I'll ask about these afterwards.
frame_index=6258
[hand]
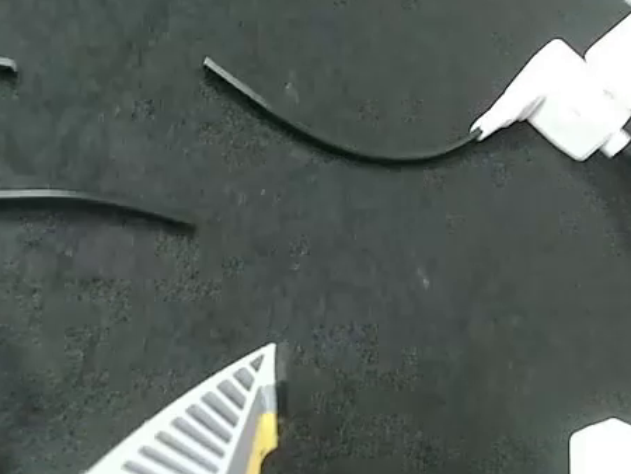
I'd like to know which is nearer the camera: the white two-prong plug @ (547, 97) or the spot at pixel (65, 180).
the spot at pixel (65, 180)
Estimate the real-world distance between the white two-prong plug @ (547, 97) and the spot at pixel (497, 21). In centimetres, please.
6.2 cm
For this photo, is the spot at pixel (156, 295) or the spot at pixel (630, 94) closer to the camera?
the spot at pixel (156, 295)
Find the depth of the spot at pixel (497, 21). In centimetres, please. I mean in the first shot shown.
32.2 cm
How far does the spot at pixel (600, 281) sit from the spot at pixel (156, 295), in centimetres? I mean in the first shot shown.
17.9 cm
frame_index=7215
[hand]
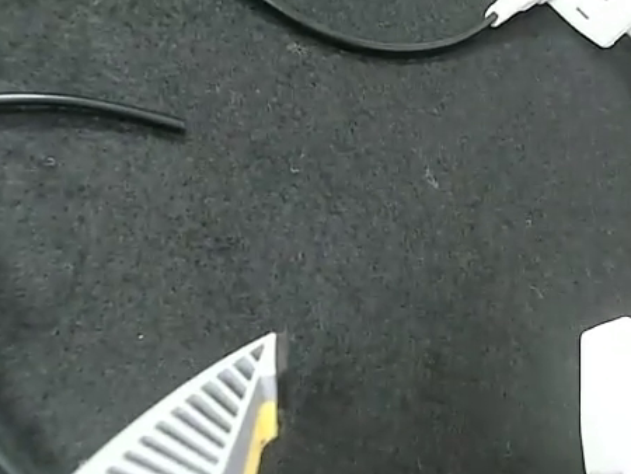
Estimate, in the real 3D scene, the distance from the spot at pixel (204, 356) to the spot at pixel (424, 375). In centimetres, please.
6.5 cm
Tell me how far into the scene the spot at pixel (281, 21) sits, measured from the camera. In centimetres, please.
21.9 cm
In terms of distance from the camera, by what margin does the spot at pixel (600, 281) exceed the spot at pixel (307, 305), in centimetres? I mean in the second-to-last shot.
5.8 cm
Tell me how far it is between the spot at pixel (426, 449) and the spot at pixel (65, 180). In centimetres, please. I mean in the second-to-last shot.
13.6 cm
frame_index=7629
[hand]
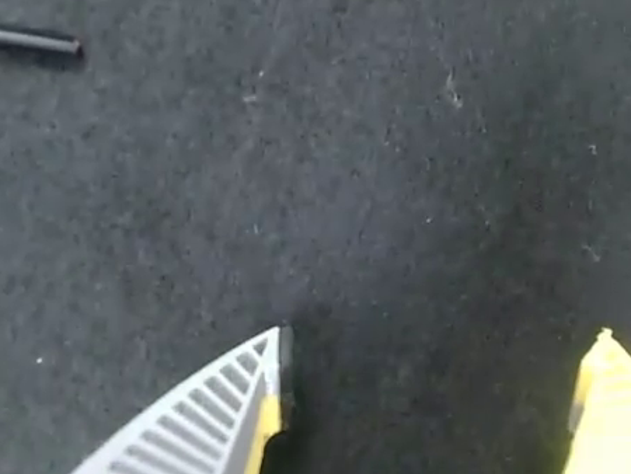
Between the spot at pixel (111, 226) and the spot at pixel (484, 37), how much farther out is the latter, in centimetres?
2.8 cm
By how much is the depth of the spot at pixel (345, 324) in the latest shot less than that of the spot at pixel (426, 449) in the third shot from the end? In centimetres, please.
4.6 cm
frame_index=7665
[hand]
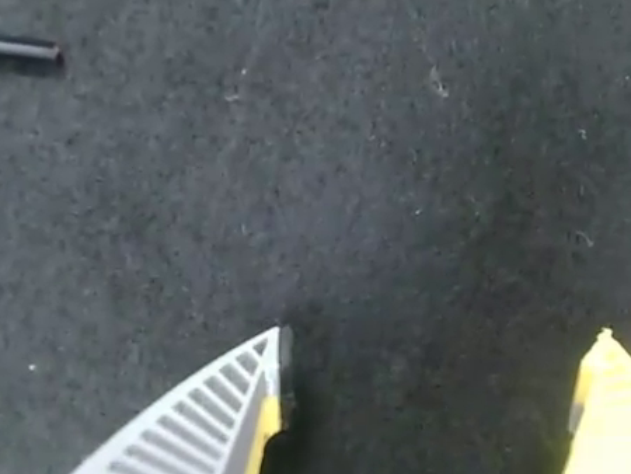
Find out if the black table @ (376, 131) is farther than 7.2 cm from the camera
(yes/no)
yes
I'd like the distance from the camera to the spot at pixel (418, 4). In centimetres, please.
16.0 cm
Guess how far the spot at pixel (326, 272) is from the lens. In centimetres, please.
14.6 cm
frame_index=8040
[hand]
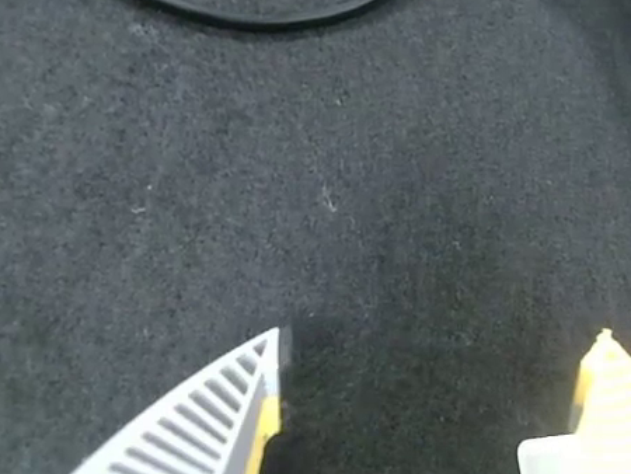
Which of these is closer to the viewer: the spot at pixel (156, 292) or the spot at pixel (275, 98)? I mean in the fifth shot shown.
the spot at pixel (156, 292)
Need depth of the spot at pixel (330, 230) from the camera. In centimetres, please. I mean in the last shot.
17.4 cm
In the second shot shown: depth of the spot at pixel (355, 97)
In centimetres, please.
21.7 cm
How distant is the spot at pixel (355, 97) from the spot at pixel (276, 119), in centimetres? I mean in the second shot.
3.2 cm
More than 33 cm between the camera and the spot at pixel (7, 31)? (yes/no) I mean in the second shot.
no
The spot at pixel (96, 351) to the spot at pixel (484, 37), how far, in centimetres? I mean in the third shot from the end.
12.0 cm
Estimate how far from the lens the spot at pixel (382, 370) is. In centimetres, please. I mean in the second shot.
18.0 cm
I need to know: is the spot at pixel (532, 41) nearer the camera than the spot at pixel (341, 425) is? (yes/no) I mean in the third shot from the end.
no
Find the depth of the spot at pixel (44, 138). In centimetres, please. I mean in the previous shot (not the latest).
13.6 cm
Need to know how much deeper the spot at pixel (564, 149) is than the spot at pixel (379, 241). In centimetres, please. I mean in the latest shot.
3.5 cm
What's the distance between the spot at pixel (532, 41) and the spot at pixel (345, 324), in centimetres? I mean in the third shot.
8.9 cm
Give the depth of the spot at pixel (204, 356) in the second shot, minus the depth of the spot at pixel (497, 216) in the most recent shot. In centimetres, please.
-3.2 cm
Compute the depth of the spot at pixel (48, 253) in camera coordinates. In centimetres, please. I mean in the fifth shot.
14.7 cm
